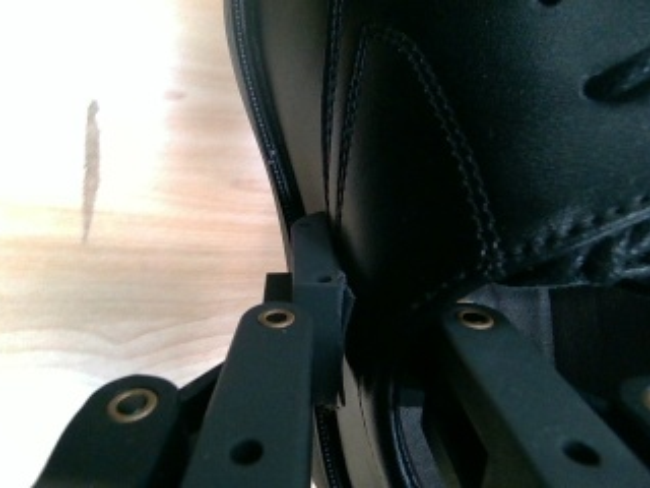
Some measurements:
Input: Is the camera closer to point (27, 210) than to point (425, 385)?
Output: no
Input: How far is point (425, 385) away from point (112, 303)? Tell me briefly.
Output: About 25.1 centimeters, straight-line.
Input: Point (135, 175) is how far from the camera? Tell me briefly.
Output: It's 27.2 centimeters away.
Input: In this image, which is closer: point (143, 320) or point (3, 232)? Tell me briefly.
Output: Point (3, 232) is closest.
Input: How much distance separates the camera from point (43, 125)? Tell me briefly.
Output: About 24.8 centimeters from the camera.
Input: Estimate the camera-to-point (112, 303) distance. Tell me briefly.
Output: It's about 27.7 centimeters away.
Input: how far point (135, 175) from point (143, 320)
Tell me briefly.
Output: Close to 9.5 centimeters.
